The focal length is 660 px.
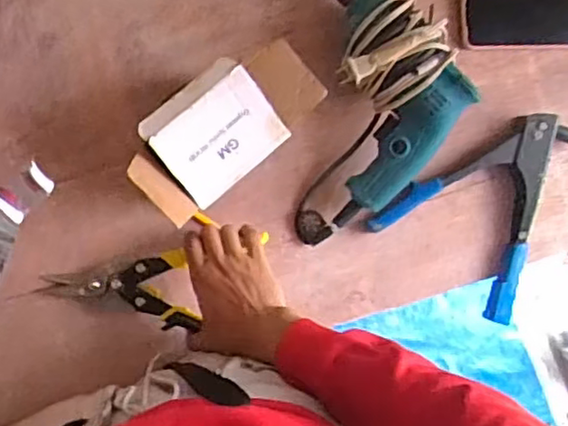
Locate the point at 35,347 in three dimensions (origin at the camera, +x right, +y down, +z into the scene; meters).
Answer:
(-0.270, 0.146, 0.699)

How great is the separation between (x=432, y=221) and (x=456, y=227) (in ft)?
0.09

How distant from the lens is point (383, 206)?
728mm

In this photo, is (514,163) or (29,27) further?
(514,163)

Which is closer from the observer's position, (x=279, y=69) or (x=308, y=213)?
(x=279, y=69)

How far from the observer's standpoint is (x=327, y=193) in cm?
75.0

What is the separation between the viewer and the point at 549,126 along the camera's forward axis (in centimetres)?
79.2

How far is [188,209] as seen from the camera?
0.62 meters

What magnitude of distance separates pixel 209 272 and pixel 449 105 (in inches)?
11.87

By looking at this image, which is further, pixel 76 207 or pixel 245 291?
pixel 76 207

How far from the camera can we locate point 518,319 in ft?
5.81

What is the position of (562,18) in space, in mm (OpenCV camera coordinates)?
(345, -243, 851)

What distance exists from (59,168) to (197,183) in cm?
17.8

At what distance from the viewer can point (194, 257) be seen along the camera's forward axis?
0.67m

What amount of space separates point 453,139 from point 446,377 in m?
0.37

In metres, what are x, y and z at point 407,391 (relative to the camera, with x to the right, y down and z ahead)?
(0.086, 0.125, 0.471)

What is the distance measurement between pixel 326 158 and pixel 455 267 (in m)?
0.20

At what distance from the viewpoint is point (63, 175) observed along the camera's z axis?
71.1cm

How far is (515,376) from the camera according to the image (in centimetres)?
162.5

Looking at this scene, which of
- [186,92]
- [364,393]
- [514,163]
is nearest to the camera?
[364,393]

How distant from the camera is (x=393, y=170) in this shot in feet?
2.35

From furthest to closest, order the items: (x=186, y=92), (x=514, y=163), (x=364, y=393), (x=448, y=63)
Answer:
(x=514, y=163) > (x=448, y=63) > (x=186, y=92) > (x=364, y=393)

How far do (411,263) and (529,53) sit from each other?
28.5 cm
